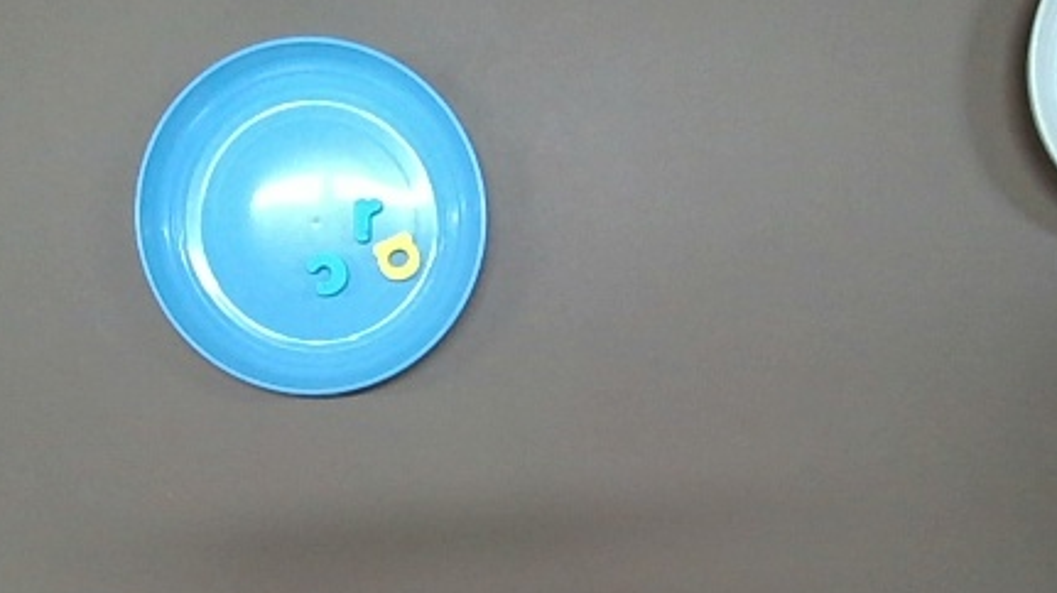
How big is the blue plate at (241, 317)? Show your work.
True size: about 19.7 cm
Edge pixels: (185, 89), (438, 342)
Size in the image = sqrt((438 - 185)^2 + (342 - 89)^2) = 358 px
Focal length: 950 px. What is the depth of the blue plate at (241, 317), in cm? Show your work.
Distance = focal length * true size / size in the image = 950 * 19.7 / 358 = 52.3 cm
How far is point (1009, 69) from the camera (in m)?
0.543
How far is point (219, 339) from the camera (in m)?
0.551
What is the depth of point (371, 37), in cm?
53.8
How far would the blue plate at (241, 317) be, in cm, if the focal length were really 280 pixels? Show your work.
Distance = focal length * true size / size in the image = 280 * 19.7 / 358 = 15.4 cm
